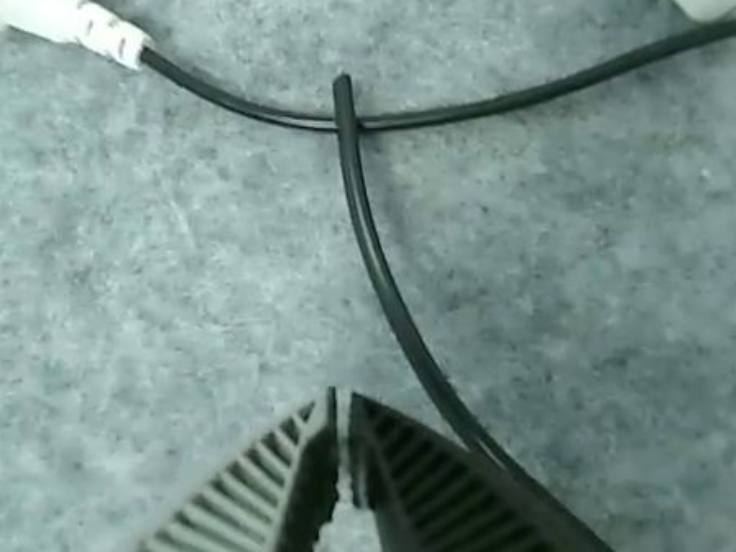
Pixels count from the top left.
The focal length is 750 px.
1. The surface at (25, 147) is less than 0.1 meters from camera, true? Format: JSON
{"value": false}
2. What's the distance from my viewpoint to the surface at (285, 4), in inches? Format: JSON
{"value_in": 6.0}
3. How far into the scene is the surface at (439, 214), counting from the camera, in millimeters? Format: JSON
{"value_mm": 143}
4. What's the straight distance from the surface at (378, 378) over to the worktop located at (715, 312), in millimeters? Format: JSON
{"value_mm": 63}
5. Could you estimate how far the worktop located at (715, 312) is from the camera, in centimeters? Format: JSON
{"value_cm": 13.5}
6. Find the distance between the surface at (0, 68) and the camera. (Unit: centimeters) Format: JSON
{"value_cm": 15.8}
